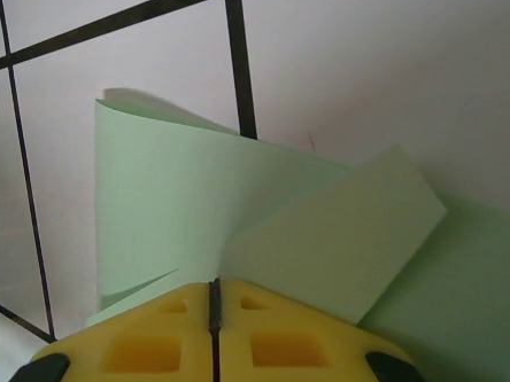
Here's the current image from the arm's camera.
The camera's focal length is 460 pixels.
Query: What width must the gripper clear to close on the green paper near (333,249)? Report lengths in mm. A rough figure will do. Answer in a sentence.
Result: My estimate is 20 millimeters.
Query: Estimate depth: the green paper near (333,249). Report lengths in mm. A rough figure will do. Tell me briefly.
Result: Maybe 75 millimeters.
